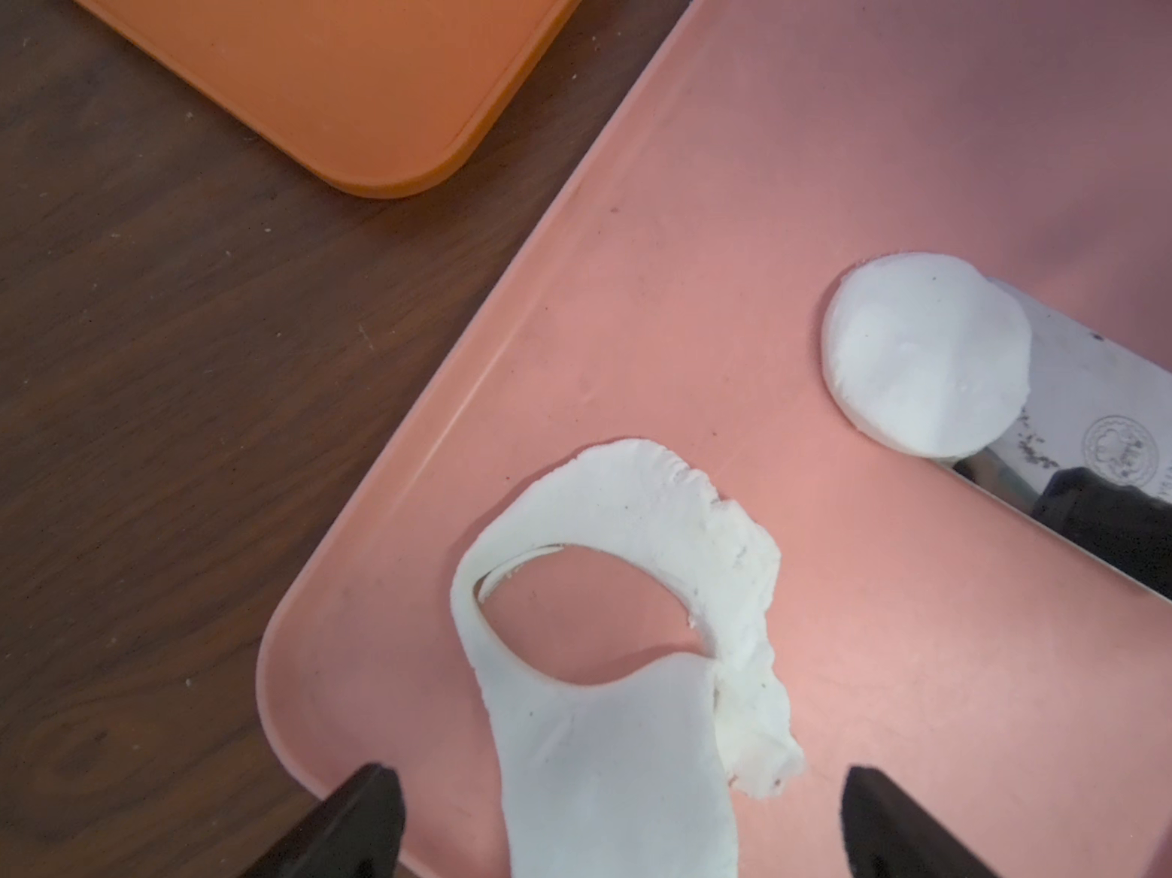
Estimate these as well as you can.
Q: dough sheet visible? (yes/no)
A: yes
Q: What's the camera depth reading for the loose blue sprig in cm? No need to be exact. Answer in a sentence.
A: I can't spot any loose blue sprig.
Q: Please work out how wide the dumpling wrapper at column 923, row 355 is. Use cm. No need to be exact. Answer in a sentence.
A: The real width of the dumpling wrapper at column 923, row 355 is roughly 6 cm.
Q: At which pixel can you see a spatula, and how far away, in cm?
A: column 1141, row 484, 16 cm
